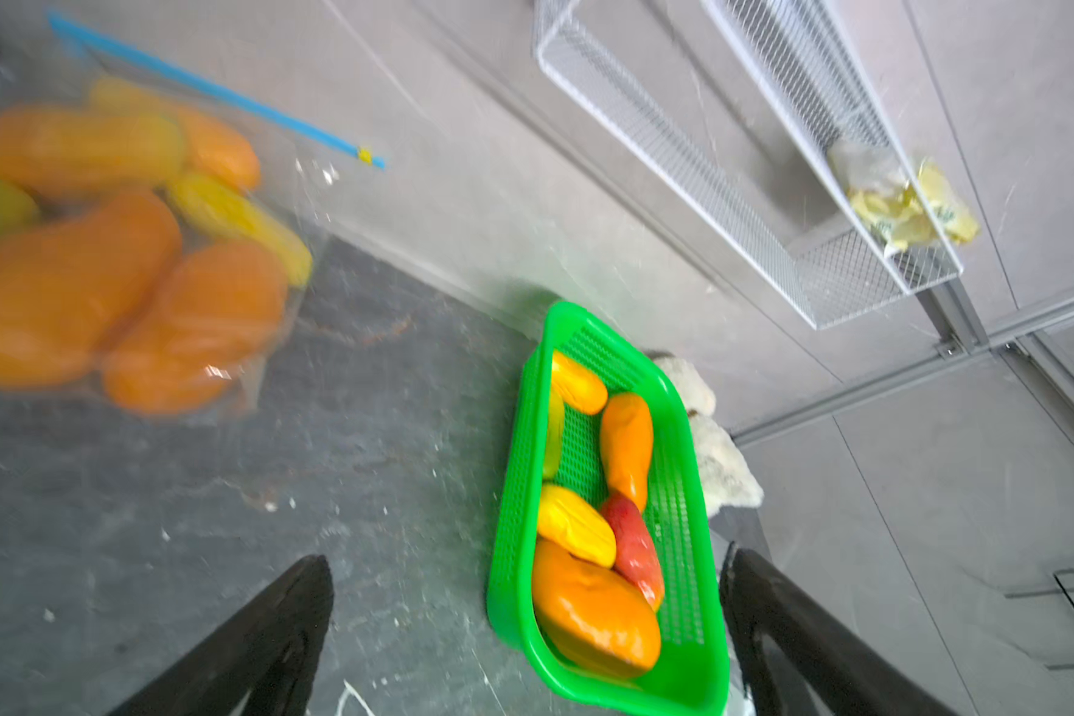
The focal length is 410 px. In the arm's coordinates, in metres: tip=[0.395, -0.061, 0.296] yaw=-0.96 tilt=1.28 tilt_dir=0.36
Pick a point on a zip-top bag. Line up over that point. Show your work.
Zip-top bag: at (134, 271)
Going straight down, the gripper lands at: (257, 678)
Error right in the picture ≈ -0.153 m
Error up in the picture ≈ 0.170 m
Picture right, in the arm's axes = (cos(yaw), sin(yaw)) = (cos(-0.96), sin(-0.96)) = (0.574, -0.819)
Picture up, in the arm's axes = (-sin(yaw), cos(yaw)) = (0.819, 0.574)
Move = error right × picture right + error up × picture up = -0.153 × (0.574, -0.819) + 0.170 × (0.819, 0.574) = (0.051, 0.223) m
New position = tip + move = (0.395, -0.061) + (0.051, 0.223) = (0.446, 0.162) m
Length of the move = √(0.051² + 0.223²) = 0.229 m
Already lined up (within 0.02 m)? 0.229 ≥ 0.02, so no
